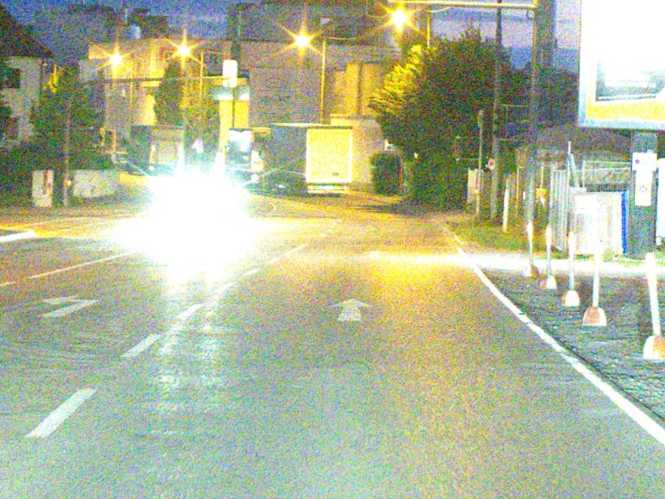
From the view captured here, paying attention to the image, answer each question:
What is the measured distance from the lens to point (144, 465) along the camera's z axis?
1274cm

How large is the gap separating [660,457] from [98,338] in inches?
370

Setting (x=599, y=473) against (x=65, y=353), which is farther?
(x=65, y=353)

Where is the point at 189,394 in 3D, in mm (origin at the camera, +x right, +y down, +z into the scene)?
(-939, 945, 16536)

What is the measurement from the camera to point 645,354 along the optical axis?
21.7m

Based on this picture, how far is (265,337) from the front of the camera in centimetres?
2267

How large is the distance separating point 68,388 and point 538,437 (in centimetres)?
379

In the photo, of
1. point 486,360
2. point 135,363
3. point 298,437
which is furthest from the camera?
point 486,360

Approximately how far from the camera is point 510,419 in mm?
15308

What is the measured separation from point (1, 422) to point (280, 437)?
1.67 m

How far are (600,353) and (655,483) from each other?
8.93m

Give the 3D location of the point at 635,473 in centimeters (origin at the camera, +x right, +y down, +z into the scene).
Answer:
(153, 112, 1276)

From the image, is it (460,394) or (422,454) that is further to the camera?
(460,394)

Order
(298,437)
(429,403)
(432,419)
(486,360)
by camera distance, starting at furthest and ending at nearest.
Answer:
(486,360) > (429,403) > (432,419) > (298,437)

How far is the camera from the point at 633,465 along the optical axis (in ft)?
43.0

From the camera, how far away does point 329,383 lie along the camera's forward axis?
57.7 feet

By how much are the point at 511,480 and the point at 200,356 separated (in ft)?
26.3

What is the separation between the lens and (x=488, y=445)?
1395 centimetres

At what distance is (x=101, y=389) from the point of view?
16772 millimetres

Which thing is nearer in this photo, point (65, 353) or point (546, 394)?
point (546, 394)

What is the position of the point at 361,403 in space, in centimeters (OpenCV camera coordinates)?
(18, 97, 1603)

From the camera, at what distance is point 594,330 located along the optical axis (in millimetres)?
24877

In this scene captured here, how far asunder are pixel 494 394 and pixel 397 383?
83 cm
